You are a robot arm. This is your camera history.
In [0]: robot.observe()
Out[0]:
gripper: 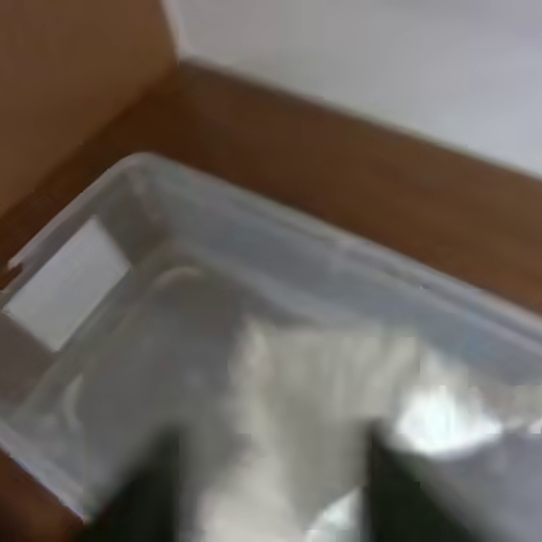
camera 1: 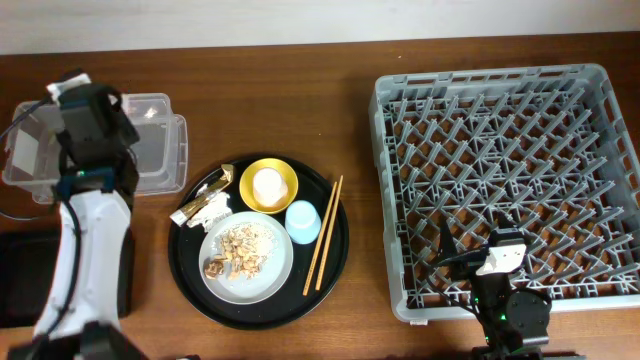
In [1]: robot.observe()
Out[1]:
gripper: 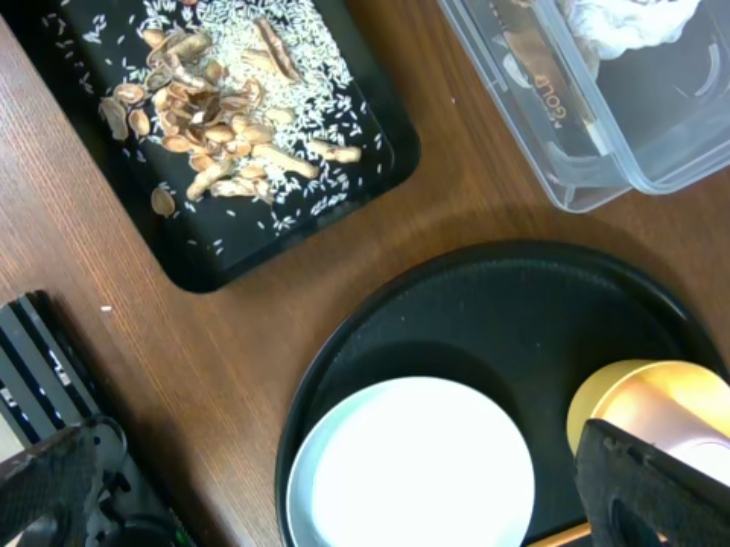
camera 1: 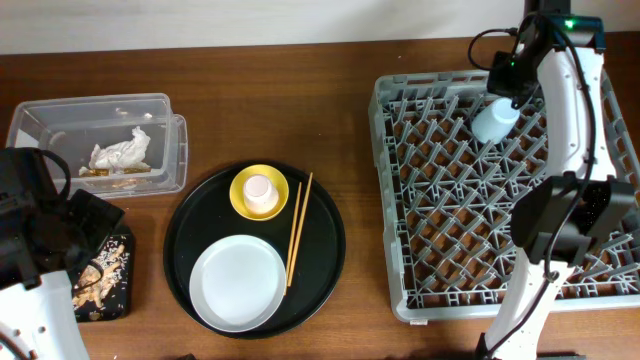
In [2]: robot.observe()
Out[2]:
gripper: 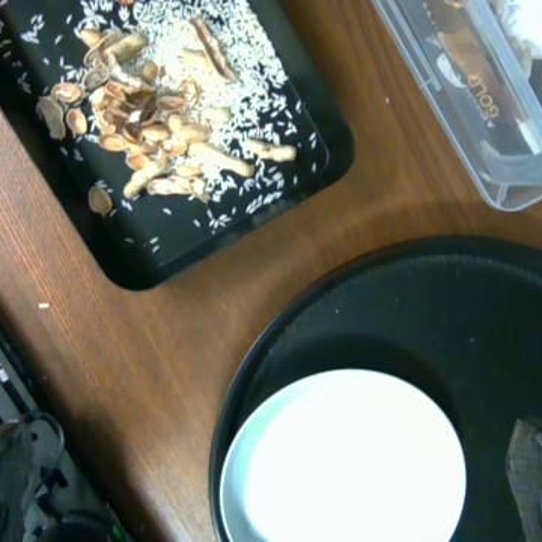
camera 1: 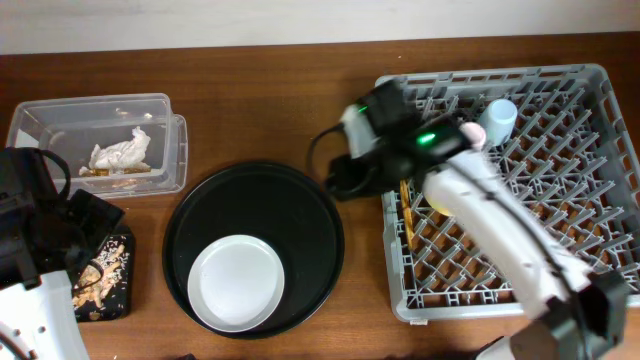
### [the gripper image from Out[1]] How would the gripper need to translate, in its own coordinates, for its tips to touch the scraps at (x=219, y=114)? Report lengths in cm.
8.5 to the left, 2.2 up, 28.2 forward

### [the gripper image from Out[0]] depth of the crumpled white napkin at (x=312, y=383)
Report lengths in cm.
34.5

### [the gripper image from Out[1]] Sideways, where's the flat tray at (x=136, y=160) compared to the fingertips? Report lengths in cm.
14.3 to the left

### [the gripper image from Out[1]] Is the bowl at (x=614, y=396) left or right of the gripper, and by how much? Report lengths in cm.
19.4 to the right

